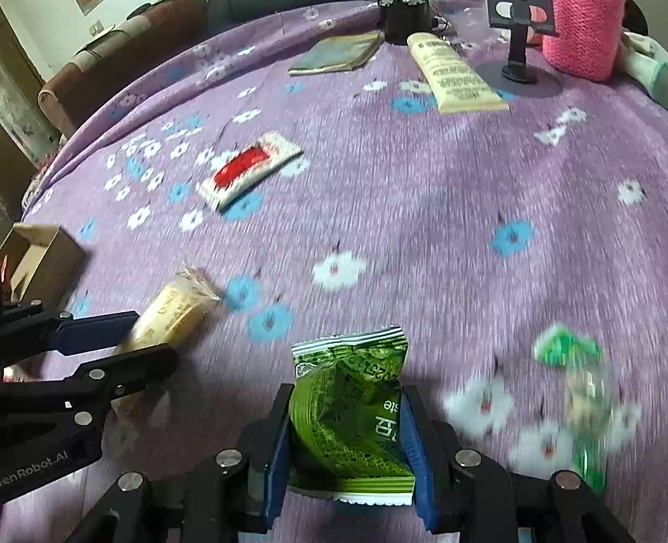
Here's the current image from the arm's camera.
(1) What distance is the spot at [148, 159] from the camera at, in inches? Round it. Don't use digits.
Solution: twelve inches
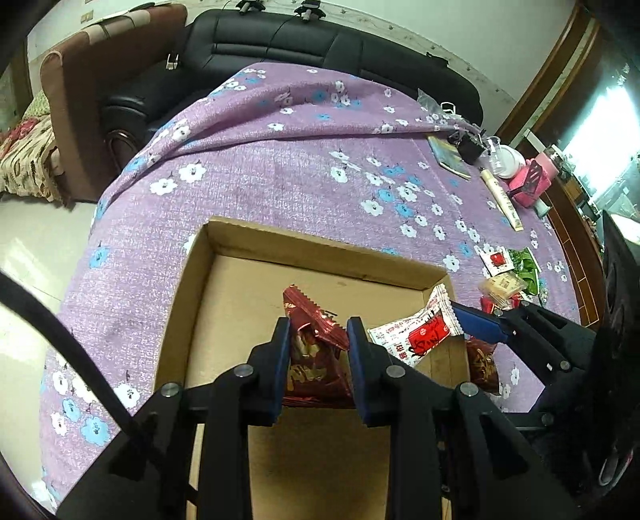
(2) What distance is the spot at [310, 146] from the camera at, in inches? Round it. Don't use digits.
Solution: eleven inches
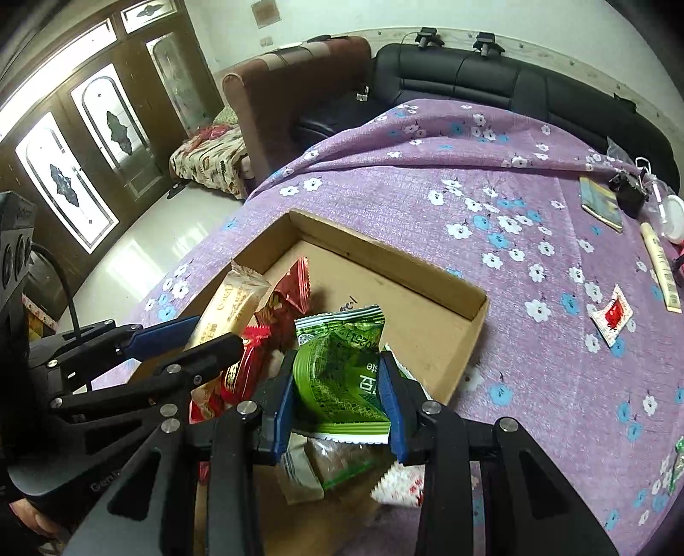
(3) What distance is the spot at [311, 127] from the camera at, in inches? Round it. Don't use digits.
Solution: forty-three inches
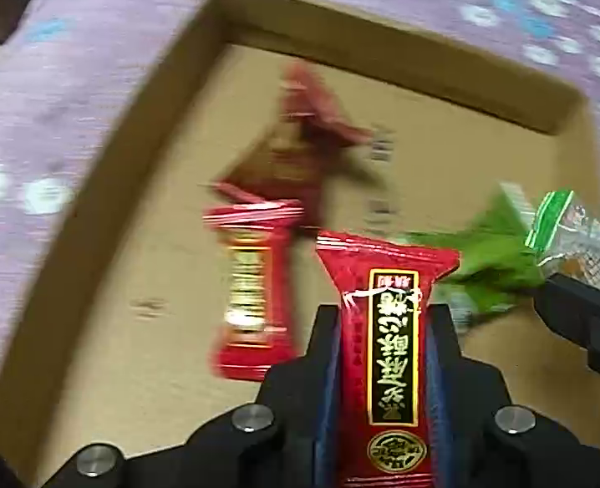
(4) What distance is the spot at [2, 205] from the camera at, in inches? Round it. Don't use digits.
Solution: eight inches
